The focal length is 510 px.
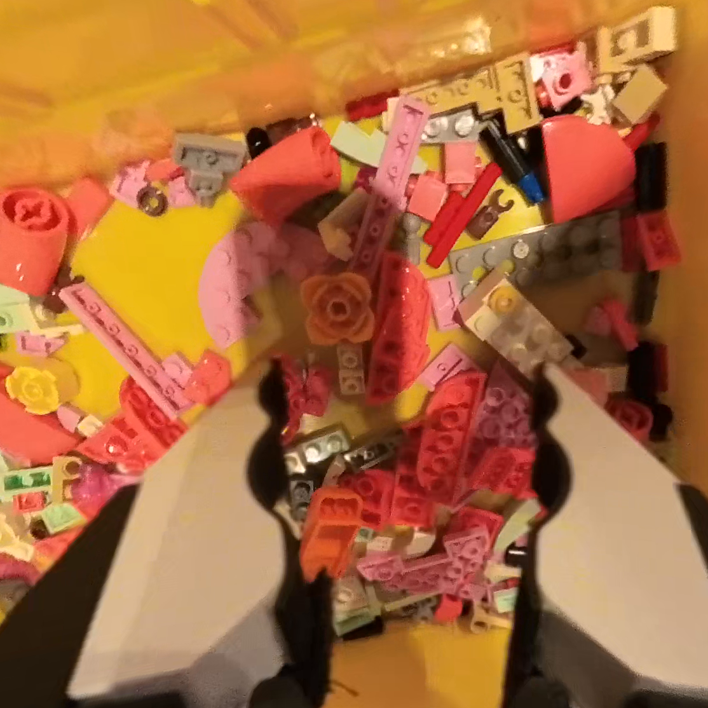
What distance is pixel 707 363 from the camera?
0.423 feet

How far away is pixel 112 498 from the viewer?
91mm

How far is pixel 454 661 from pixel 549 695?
14.8cm

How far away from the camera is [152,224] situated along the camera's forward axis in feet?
0.530

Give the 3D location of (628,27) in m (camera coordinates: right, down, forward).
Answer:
(0.064, -0.073, 0.121)

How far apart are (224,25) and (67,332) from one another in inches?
4.44

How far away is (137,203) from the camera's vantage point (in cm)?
15.6

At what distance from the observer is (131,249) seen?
16.4 centimetres

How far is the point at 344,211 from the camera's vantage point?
145 millimetres

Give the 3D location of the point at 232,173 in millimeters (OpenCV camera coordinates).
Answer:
(-31, -46, 149)

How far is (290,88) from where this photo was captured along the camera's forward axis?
0.394ft

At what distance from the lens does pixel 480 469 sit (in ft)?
0.526

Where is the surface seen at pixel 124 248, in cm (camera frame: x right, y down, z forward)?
(-6.5, -2.9, 16.5)

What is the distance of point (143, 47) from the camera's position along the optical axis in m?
0.091
